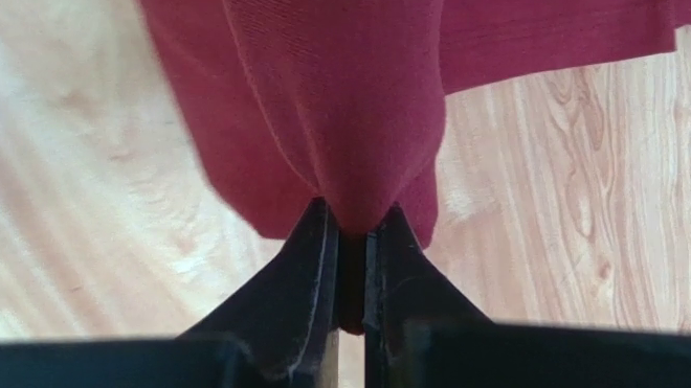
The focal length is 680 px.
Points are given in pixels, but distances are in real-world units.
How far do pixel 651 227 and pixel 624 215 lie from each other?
0.03 meters

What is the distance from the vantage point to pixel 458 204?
12.99 inches

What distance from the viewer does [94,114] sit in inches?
9.76

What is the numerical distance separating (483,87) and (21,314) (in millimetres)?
217

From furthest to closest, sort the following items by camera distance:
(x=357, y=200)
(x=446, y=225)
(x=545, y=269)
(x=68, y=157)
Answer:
1. (x=545, y=269)
2. (x=446, y=225)
3. (x=68, y=157)
4. (x=357, y=200)

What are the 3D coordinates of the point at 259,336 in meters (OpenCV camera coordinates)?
(-0.010, 0.016, 0.078)

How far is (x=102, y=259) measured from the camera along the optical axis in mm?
273

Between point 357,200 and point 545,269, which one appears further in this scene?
point 545,269

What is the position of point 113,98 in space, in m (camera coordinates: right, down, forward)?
(-0.086, -0.035, 0.248)

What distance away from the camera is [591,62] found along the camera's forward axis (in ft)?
1.03

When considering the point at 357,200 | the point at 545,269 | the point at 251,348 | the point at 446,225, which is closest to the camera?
the point at 251,348

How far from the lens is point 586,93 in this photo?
33.3 centimetres

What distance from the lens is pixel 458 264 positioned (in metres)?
0.34

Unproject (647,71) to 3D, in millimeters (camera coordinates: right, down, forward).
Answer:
(156, -63, 342)

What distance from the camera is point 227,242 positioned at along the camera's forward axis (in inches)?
11.46

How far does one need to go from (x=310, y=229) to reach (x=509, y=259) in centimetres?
25.6

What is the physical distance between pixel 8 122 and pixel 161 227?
71 mm

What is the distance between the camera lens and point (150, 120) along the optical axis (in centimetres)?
25.7

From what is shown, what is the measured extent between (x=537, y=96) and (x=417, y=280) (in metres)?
0.25

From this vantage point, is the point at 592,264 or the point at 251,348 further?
the point at 592,264

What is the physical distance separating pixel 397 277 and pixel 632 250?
335 mm

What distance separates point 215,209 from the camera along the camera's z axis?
28.3 centimetres

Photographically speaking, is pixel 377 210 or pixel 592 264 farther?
pixel 592 264
